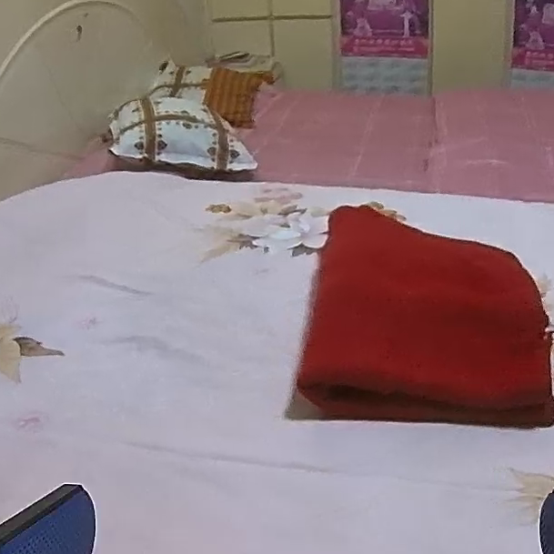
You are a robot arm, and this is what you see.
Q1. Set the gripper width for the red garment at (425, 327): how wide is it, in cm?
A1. 21.4 centimeters

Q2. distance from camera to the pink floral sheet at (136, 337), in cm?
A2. Maybe 64.2 centimeters.

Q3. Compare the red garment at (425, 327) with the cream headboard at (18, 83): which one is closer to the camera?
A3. Should be the red garment.

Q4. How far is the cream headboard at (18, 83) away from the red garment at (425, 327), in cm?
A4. The distance is about 135.8 centimeters.

